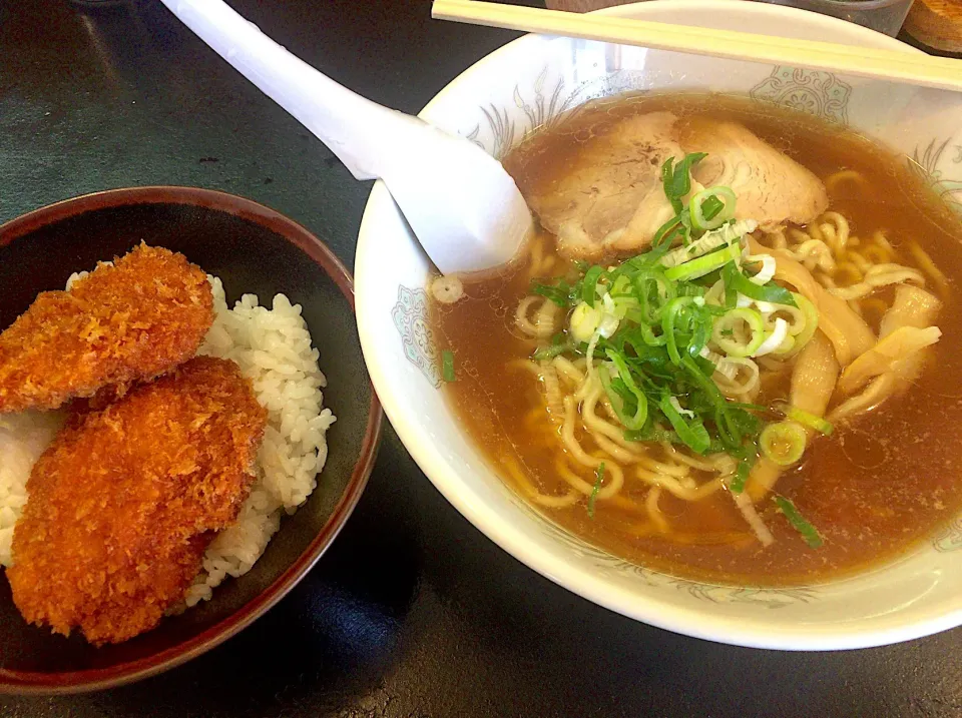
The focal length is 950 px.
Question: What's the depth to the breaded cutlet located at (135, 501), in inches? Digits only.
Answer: 10.6

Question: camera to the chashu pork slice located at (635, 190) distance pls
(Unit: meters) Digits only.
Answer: 0.320

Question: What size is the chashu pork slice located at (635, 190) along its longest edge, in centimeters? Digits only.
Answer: 9.5

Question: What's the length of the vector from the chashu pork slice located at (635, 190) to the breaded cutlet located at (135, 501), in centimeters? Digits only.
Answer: 18.6

